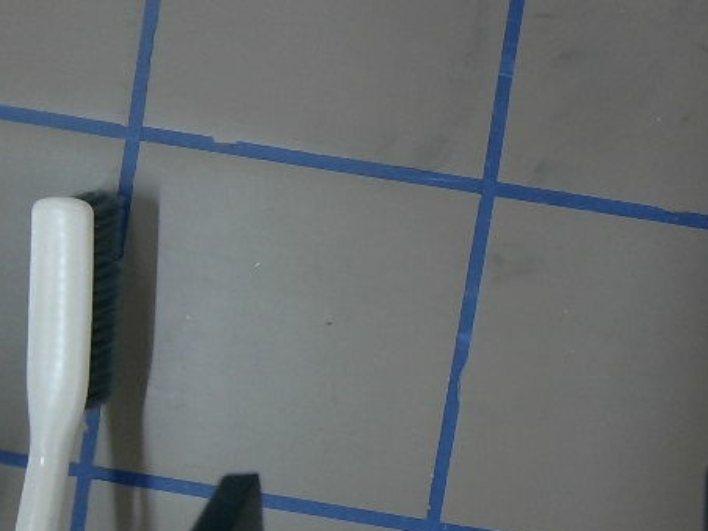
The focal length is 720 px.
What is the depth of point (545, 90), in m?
0.490
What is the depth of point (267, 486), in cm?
50.3
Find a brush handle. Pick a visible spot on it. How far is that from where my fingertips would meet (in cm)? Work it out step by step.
Where the fingertips would meet: pixel (482, 492), depth: about 16.0 cm
Brush handle: pixel (60, 296), depth: about 44.3 cm
Forward = object depth - fingertip depth = 44.3 - 16.0 = 28.3 cm
Right of the fingertips: about -24.0 cm
Down from the fingertips: about -1.3 cm
Total distance = sqrt(forward^2 + right^2 + down^2) = sqrt(28.3^2 + (-24.0)^2 + (-1.3)^2) = 37.1 cm
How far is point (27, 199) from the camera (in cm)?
49.6
